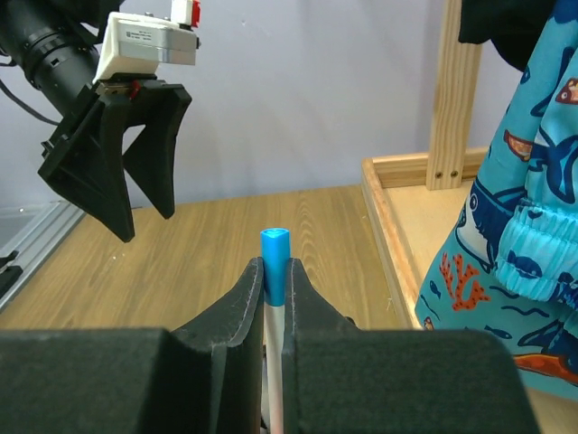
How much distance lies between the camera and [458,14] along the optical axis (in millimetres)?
403

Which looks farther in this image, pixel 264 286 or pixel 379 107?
pixel 379 107

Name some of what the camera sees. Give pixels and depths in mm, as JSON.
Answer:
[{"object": "thin white pen", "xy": [275, 249], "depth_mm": 138}]

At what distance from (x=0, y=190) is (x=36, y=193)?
0.212ft

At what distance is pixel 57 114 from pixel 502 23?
64.0 centimetres

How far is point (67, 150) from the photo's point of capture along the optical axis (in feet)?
0.869

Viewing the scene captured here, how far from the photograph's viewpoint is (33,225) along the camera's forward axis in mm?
603

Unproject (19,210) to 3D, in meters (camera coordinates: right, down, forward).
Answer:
(-0.515, -0.016, 0.663)

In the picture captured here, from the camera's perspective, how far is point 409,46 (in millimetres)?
512

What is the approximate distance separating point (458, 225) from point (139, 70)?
0.846 ft

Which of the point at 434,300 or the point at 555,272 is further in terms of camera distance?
the point at 434,300

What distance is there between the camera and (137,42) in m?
0.236

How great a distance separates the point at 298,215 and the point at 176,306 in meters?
0.217

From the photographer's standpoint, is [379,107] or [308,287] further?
[379,107]

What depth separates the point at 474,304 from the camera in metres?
0.222

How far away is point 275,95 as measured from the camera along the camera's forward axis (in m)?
0.553

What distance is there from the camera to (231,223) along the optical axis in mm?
539

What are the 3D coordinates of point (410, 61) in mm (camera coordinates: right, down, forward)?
(177, -233, 524)
